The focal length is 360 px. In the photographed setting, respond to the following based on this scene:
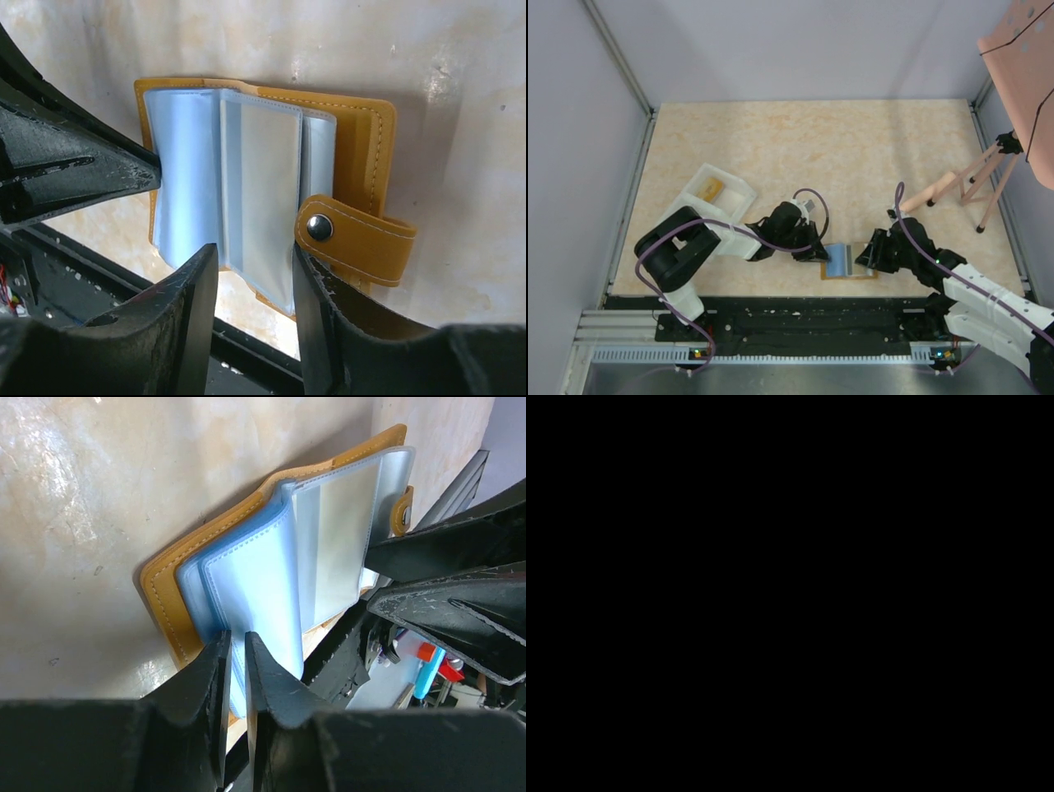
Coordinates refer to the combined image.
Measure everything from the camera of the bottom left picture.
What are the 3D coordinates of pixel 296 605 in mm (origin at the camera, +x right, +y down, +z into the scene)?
(15, 5, 168)

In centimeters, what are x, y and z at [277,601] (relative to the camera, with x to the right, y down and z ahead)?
(0.6, 0.3, 15.5)

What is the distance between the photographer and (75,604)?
95 mm

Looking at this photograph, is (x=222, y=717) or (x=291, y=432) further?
(x=291, y=432)

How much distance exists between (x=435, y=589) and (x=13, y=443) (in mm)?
170

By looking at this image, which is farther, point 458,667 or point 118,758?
point 458,667

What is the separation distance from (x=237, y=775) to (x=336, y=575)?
5.78 inches

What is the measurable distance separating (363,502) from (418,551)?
4.6 centimetres

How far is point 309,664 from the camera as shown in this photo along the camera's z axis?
283 millimetres

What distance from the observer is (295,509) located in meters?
0.150

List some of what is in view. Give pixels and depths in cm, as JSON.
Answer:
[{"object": "light blue card sleeve", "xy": [254, 587], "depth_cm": 14.1}]

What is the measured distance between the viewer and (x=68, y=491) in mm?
83

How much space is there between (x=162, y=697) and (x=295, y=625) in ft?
0.335

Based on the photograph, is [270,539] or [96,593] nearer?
[96,593]

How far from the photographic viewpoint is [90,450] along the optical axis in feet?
0.275

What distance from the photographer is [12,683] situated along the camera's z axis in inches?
3.46

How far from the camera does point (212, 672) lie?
9.7 cm

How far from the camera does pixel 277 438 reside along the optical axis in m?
0.142
